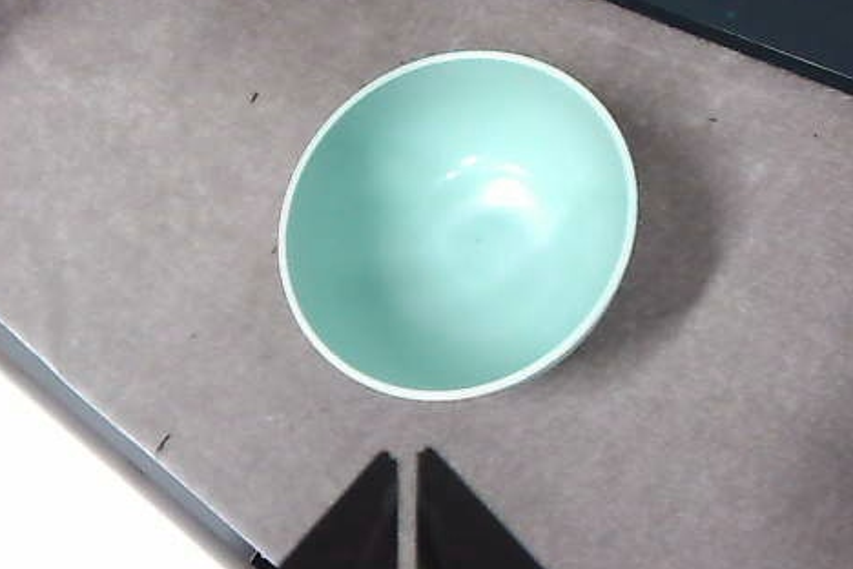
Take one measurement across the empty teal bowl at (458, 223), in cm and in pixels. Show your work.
True size: about 12.1 cm
Edges: (279, 226), (635, 226)
Size in pixels = 635 - 279 = 356 px
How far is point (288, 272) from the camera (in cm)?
28.4
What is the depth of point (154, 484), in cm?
33.7
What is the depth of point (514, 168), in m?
0.312
